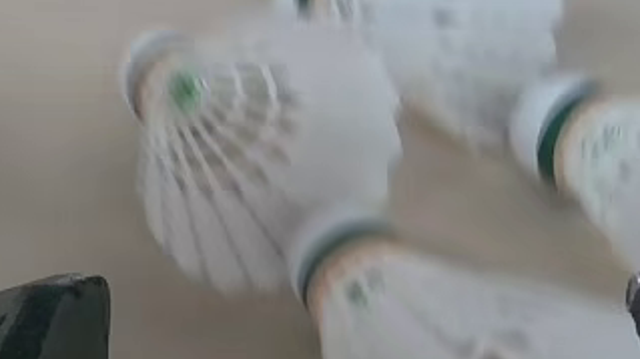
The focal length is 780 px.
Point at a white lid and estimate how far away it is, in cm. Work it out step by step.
Location: (538, 103)
Edge pixels: (516, 157), (567, 72)
Size in the image = √((567 − 516)² + (157 − 72)²) = 99 px
Actual size ≈ 2.3 cm
Depth = focal length × actual size / size in the image = 780 × 2.3 / 99 = 18.1 cm
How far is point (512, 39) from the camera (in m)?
0.193
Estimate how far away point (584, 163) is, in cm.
16.1
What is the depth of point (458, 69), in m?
0.190
